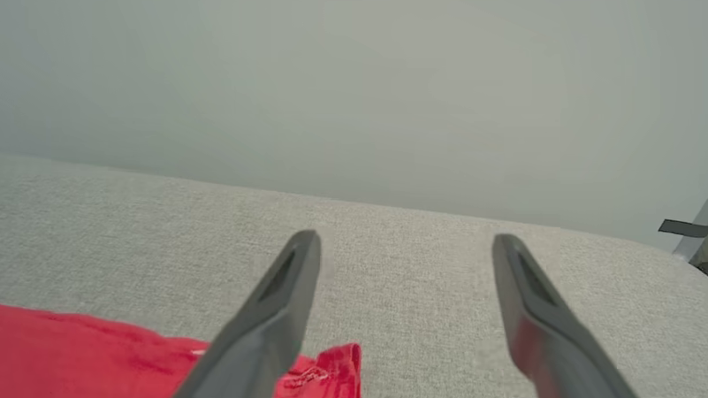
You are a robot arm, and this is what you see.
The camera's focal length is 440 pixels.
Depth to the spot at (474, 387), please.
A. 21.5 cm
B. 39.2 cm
A
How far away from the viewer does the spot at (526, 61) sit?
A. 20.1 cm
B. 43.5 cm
B
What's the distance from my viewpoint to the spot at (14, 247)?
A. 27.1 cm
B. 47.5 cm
A
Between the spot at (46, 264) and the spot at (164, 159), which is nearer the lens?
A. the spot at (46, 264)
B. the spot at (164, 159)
A
